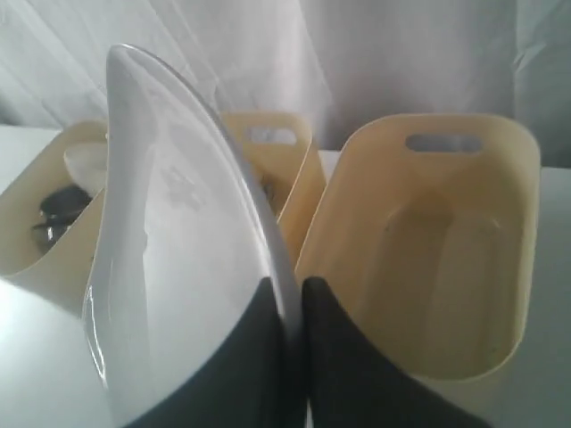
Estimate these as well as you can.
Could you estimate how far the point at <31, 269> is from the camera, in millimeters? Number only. 506
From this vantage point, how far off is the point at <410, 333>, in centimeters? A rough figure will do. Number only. 46
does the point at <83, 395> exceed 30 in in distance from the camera no
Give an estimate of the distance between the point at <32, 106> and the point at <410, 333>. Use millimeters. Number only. 1024
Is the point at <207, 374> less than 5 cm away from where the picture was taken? no
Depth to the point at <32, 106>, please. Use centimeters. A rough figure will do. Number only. 107
